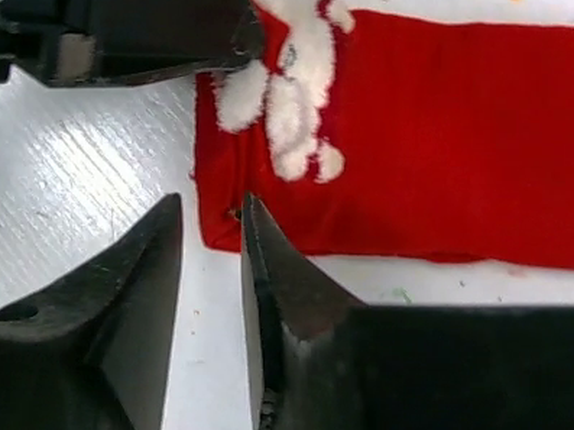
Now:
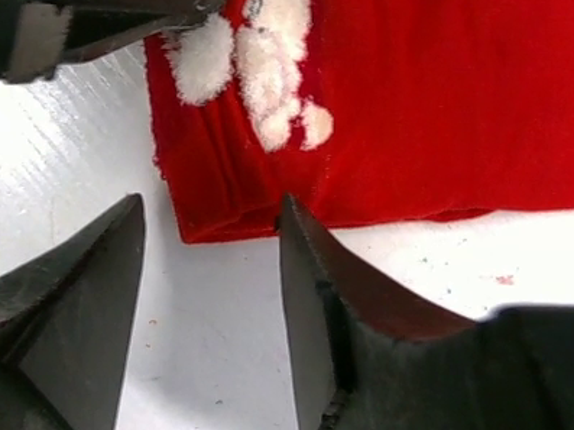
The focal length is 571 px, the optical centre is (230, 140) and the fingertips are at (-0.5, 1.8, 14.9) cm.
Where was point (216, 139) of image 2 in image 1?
[240, 162]
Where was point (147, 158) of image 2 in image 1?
[186, 174]
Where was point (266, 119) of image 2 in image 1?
[287, 152]
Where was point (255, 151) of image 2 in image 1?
[268, 175]
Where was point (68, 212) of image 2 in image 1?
[125, 219]
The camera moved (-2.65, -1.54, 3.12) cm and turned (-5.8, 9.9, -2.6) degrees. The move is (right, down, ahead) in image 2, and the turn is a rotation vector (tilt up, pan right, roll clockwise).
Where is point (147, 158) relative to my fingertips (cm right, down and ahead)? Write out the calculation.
In image 1: (186, 174)
Lens distortion: small
Without the rotation = (186, 174) rotated by (5.8, -9.9, 2.6) degrees = (84, 112)
Parallax in x = 84 - 147 = -63 px
Pixels from centre = 84 - 230 = -146 px
Depth = (focal length * move right - pixels from centre * move ahead) / parallax = (571 * (-2.65) - (-146) * 3.12) / (-63) = (-1513.15 - (-455.52)) / (-63) = -1057.63 / (-63) = 16.8 cm
Right of the camera = (x - centre x) * depth / focal length = (147 - 230) * 16.8 / 571 = -2.4 cm
Down from the camera = (y - centre y) * depth / focal length = (158 - 140) * 16.8 / 571 = 0.5 cm
Offset = (right, down, depth) - fingertips = (-2.4, 0.5, 16.8) - (-0.5, 1.8, 14.9) = (-1.9, -1.3, 1.9) cm
Would the fingertips close on that exact spot? no
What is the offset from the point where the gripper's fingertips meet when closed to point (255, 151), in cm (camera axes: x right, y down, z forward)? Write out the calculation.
In image 1: (268, 175)
Lens distortion: small
Without the rotation = (268, 175) rotated by (5.8, -9.9, 2.6) degrees = (169, 116)
Parallax in x = 169 - 255 = -86 px
Pixels from centre = 169 - 230 = -61 px
Depth = (focal length * move right - pixels from centre * move ahead) / parallax = (571 * (-2.65) - (-61) * 3.12) / (-86) = (-1513.15 - (-190.32)) / (-86) = -1322.83 / (-86) = 15.4 cm
Right of the camera = (x - centre x) * depth / focal length = (255 - 230) * 15.4 / 571 = 0.7 cm
Down from the camera = (y - centre y) * depth / focal length = (151 - 140) * 15.4 / 571 = 0.3 cm
Offset = (right, down, depth) - fingertips = (0.7, 0.3, 15.4) - (-0.5, 1.8, 14.9) = (1.2, -1.5, 0.5) cm
Would the fingertips close on that exact spot? maybe
